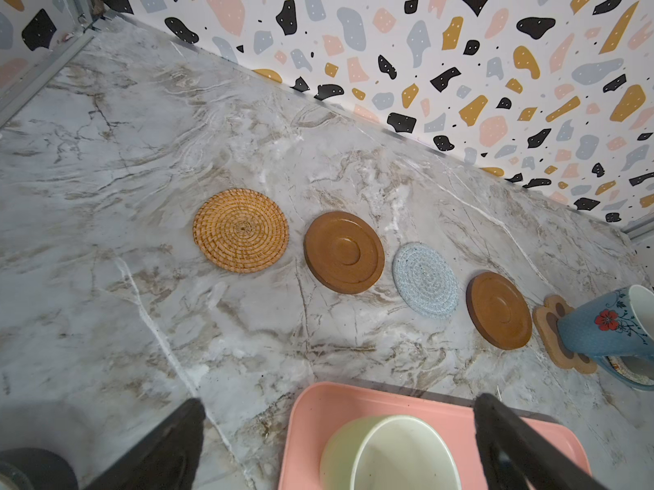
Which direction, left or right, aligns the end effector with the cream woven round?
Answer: Left.
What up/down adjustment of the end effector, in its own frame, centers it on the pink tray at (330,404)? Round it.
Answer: 16 cm down.
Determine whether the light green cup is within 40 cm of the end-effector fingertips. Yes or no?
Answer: Yes.
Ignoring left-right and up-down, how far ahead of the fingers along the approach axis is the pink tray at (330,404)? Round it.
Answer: About 13 cm.
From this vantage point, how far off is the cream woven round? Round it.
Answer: About 33 cm.
